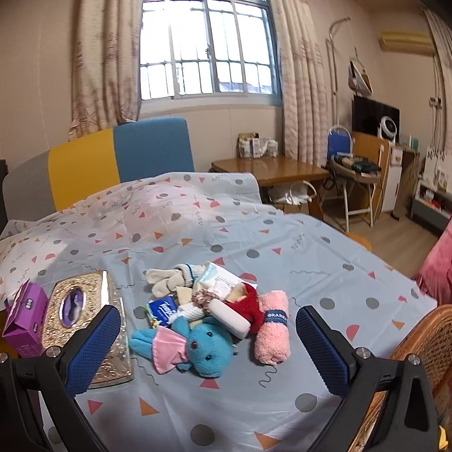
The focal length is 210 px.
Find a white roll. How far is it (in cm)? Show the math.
Position in the image: (229, 318)
Endpoints: (208, 303), (248, 333)
Apparent size = √((248 − 208)² + (333 − 303)²) = 50 px
Physical size ≈ 6.3 cm
Distance from the camera = focal length × physical size / apparent size = 210 × 6.3 / 50 = 26.5 cm
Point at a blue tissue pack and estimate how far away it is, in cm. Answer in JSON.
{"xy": [161, 309], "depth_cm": 35.9}
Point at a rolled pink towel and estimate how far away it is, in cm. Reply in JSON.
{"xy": [272, 329], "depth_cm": 28.4}
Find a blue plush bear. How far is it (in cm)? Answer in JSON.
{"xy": [203, 349], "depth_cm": 24.6}
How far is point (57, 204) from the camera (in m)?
0.91
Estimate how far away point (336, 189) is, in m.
1.53
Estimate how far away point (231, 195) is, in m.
0.86
